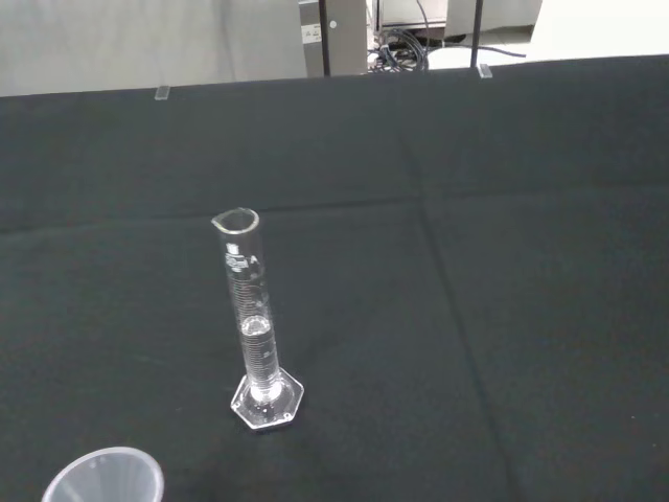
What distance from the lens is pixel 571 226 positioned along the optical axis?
71.7 cm

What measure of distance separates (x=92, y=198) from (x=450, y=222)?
1.418 ft

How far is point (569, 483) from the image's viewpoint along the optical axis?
0.487 m

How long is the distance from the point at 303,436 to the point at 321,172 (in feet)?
1.261

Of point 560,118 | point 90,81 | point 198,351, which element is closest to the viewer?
point 198,351

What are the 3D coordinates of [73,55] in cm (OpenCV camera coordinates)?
(-80.6, -60.1, 197.2)

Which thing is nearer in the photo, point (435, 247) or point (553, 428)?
point (553, 428)

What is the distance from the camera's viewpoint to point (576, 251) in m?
0.685

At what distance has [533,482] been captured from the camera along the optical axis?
0.488 meters

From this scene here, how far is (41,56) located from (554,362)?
189.9cm

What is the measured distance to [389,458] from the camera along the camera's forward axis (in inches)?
19.96

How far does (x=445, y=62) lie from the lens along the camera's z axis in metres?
2.457

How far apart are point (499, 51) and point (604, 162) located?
6.008 ft

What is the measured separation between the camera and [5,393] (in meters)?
0.566

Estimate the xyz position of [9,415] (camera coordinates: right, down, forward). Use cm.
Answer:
(-27.9, 14.0, 54.9)

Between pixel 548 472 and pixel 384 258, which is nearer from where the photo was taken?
pixel 548 472

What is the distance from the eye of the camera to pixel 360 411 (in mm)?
541

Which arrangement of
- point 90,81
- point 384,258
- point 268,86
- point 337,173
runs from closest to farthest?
point 384,258, point 337,173, point 268,86, point 90,81

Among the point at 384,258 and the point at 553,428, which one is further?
the point at 384,258

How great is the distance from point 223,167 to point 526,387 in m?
0.471

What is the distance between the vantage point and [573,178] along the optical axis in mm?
786

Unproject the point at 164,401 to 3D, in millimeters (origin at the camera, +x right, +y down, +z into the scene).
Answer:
(-149, 129, 555)

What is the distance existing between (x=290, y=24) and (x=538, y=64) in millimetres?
1150
